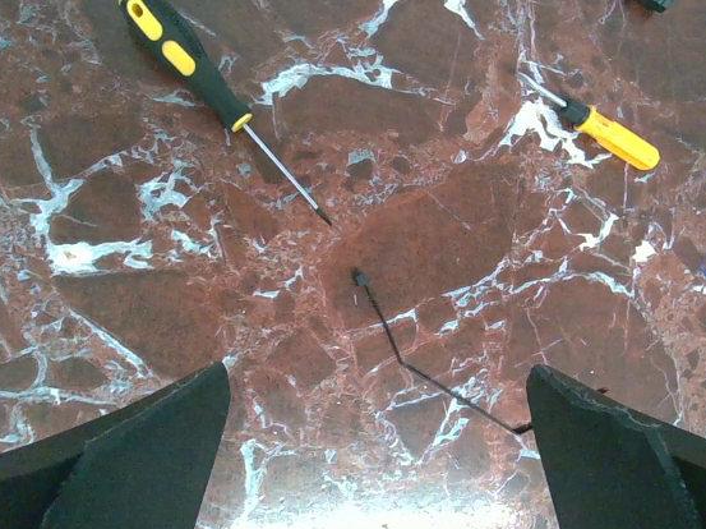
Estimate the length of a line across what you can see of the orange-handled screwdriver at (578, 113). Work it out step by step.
True size ≈ 12.4 cm
Edge pixels: (518, 74), (656, 164)
Size in the image = √((656 - 518)² + (164 - 74)²) = 165 px
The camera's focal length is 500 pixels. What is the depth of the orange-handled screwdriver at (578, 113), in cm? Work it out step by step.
Distance = focal length × true size / size in the image = 500 × 12.4 / 165 = 37.6 cm
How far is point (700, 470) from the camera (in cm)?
7.0
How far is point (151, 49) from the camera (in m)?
0.26
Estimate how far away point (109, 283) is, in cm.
27.1
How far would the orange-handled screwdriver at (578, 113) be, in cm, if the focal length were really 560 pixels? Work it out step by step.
Distance = focal length × true size / size in the image = 560 × 12.4 / 165 = 42.1 cm
